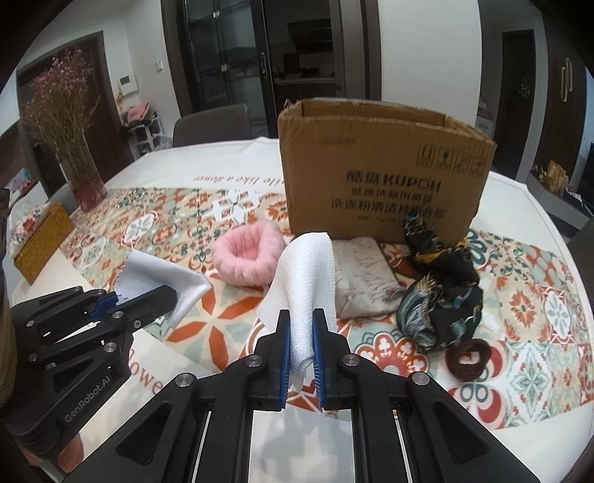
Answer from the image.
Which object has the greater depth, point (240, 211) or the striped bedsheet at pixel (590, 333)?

no striped bedsheet in view

Is point (181, 105) less than 20 inches out from the lens?

nope

Compute the depth of point (452, 206) in camera coordinates.

8.4 inches

Find a tiled-pattern tablecloth. Give the pixel, then the depth in inches.

(238, 327), 8.5 inches

